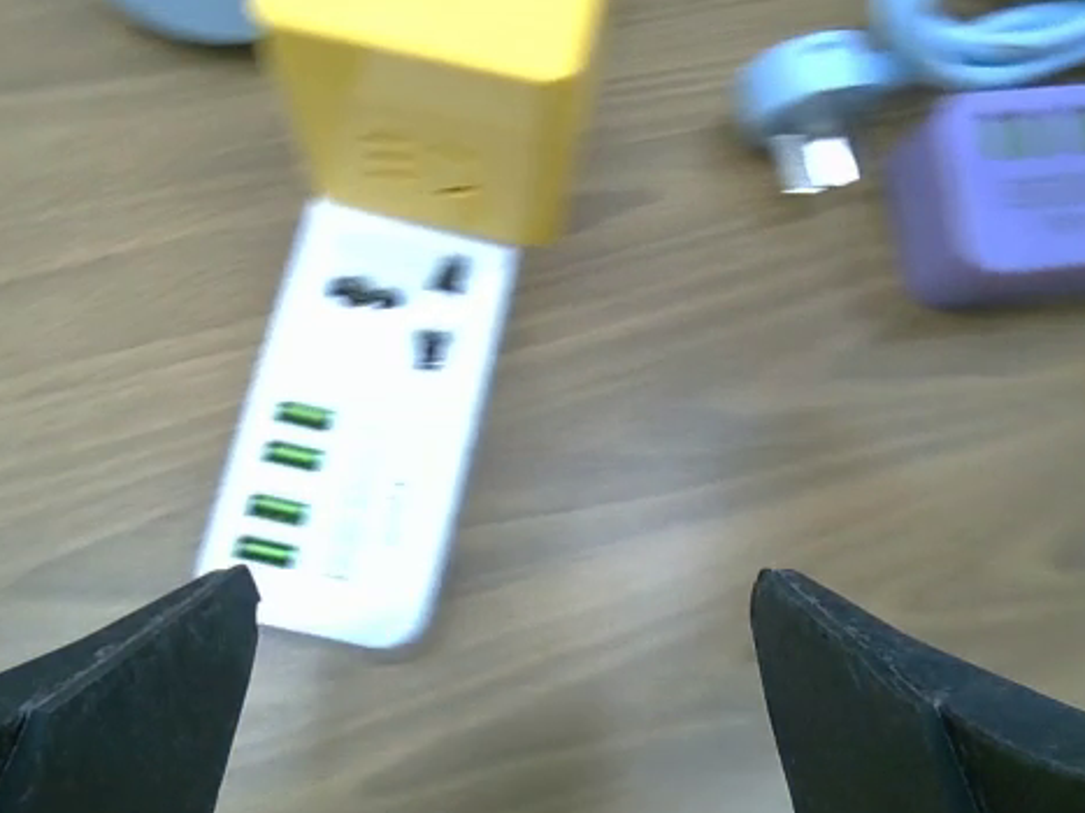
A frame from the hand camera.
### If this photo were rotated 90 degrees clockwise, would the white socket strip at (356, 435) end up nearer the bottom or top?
Top

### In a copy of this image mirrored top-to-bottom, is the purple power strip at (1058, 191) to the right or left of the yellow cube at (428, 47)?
Right

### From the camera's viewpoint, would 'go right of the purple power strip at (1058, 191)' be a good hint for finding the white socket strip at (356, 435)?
No

